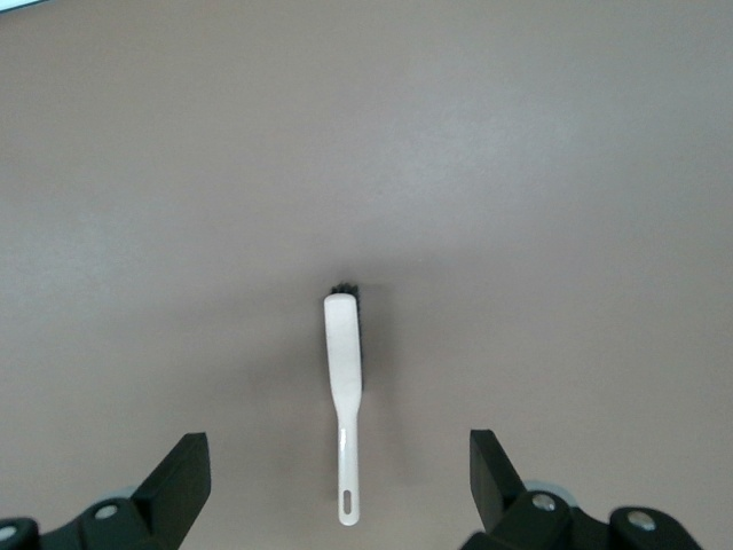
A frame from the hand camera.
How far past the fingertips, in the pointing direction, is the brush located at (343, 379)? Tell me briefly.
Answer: 36.0 cm.
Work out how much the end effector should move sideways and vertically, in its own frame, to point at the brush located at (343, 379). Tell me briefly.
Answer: Move the gripper 1.8 cm left and 10.7 cm down.
